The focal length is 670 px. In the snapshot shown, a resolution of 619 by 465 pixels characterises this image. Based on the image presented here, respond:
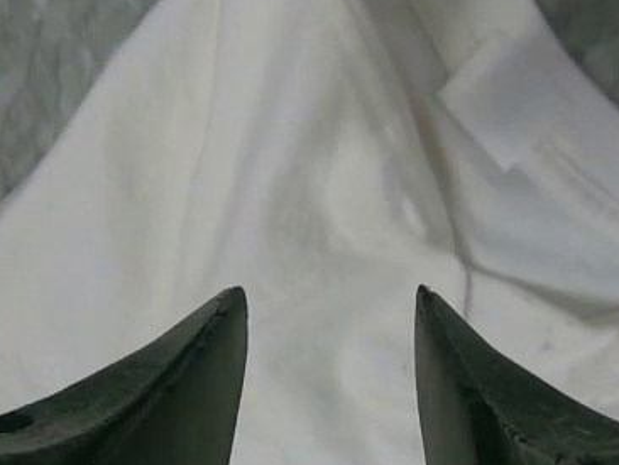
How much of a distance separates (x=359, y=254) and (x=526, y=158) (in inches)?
2.60

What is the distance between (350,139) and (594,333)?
0.099 m

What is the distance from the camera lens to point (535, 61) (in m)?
0.180

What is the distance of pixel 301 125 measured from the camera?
0.707 ft

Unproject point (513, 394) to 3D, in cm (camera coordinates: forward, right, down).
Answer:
(8.6, 2.7, 2.1)

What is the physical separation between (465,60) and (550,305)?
3.25 inches

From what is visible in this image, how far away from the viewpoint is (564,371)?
214 mm

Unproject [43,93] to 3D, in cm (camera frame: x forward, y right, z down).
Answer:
(24.8, -9.7, -5.1)

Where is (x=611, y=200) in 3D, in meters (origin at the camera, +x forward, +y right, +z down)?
(0.188, 0.088, -0.009)

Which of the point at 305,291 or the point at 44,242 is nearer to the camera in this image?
the point at 305,291

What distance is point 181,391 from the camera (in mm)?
97

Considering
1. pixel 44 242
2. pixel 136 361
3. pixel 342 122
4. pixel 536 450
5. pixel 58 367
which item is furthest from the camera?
pixel 58 367

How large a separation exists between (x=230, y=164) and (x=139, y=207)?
0.046 metres

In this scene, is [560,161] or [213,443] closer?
[213,443]

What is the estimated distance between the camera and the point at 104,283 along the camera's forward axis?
280mm

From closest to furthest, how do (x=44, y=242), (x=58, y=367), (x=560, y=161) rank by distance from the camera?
(x=560, y=161)
(x=44, y=242)
(x=58, y=367)

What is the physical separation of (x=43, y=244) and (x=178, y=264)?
6.4 cm

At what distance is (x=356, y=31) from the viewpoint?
19.6 centimetres

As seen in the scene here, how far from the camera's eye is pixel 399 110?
201 mm

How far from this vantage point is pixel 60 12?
230 millimetres

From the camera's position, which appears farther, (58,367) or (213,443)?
(58,367)

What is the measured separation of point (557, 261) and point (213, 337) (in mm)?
125

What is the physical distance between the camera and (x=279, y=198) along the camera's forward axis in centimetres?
23.1
